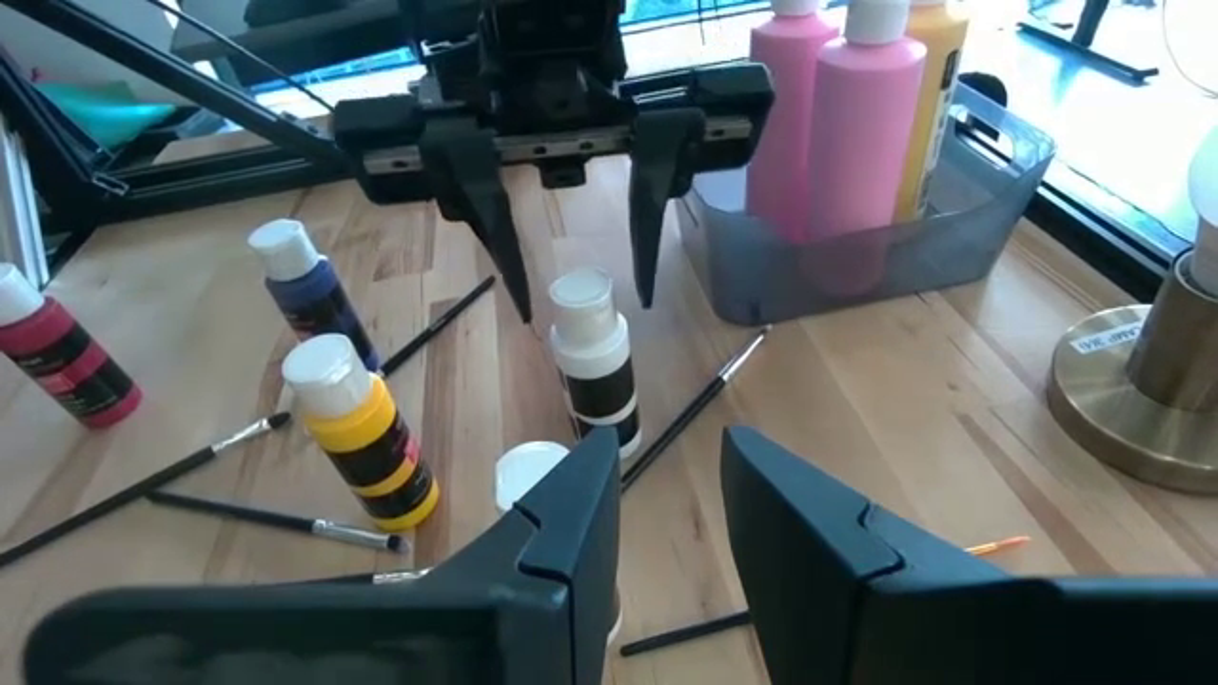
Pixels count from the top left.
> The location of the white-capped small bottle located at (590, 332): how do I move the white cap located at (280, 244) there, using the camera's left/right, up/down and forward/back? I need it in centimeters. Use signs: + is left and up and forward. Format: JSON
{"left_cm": -15.6, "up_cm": -4.4, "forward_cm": -5.6}
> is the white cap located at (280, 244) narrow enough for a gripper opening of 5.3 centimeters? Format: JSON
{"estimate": true}
